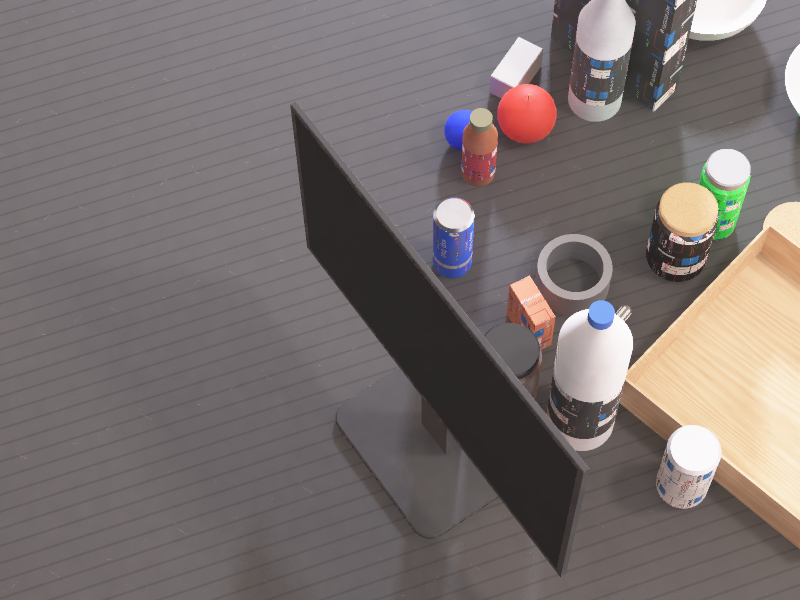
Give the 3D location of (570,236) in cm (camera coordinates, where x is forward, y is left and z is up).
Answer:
(237.8, -22.8, 8.5)

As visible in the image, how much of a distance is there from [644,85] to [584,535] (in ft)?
2.154

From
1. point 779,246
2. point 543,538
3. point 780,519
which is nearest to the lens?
point 543,538

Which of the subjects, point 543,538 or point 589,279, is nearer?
point 543,538

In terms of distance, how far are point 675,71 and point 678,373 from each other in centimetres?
44.0

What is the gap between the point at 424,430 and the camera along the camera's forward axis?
7.528ft

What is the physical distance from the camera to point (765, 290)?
2389 millimetres

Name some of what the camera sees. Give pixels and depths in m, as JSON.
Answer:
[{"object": "can", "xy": [453, 237], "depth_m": 2.300}, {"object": "block", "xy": [516, 67], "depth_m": 2.508}]

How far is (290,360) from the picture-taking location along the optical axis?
2353mm

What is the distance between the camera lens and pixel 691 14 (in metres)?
2.373

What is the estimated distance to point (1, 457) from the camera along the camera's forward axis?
2294 millimetres

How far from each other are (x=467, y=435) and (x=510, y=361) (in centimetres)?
16.1

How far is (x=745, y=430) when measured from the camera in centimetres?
229.7

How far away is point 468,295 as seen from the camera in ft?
7.854

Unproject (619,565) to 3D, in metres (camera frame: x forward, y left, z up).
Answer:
(2.220, -0.274, -0.331)

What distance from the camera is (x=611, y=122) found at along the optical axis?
99.06 inches

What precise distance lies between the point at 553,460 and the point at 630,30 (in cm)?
74.3

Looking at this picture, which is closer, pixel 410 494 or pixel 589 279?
pixel 410 494
